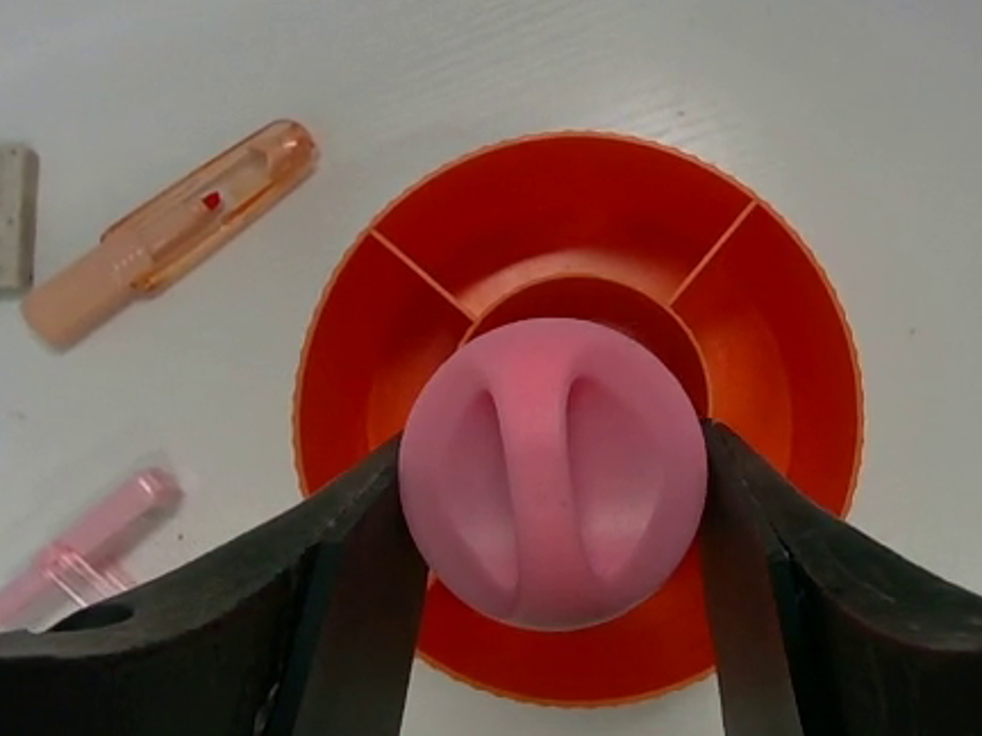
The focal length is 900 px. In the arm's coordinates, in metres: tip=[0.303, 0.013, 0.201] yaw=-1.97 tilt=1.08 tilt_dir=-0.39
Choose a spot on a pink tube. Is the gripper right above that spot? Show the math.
Pink tube: pixel (558, 441)
Spot straight below the gripper: (564, 449)
Gap right in the picture: about 0.001 m
Gap up in the picture: about -0.002 m
Picture right, in the arm's axes = (cos(yaw), sin(yaw)) = (cos(-1.97), sin(-1.97)) = (-0.389, -0.921)
Picture up, in the arm's axes = (-sin(yaw), cos(yaw)) = (0.921, -0.389)
Move = gap right * picture right + gap up * picture up = 0.001 * (-0.389, -0.921) + (-0.002) * (0.921, -0.389) = (-0.002, 0.000) m
Goal = tip + move = (0.303, 0.013) + (-0.002, 0.000) = (0.301, 0.013) m
Length of the move = sqrt((-0.002)^2 + 0.000^2) = 0.002 m
Lined up (within 0.02 m)? 0.002 < 0.02, so yes
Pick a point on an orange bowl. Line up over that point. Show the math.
Orange bowl: pixel (801, 357)
Spot straight below the gripper: (564, 449)
Gap right in the picture: about 0.063 m
Gap up in the picture: about 0.034 m
Picture right, in the arm's axes = (cos(yaw), sin(yaw)) = (cos(-1.97), sin(-1.97)) = (-0.389, -0.921)
Picture up, in the arm's axes = (-sin(yaw), cos(yaw)) = (0.921, -0.389)
Move = gap right * picture right + gap up * picture up = 0.063 * (-0.389, -0.921) + 0.034 * (0.921, -0.389) = (0.007, -0.071) m
Goal = tip + move = (0.303, 0.013) + (0.007, -0.071) = (0.310, -0.058) m
Length of the move = sqrt(0.007^2 + (-0.071)^2) = 0.071 m
Lined up to begin with (within 0.02 m)? 0.071 >= 0.02, so no
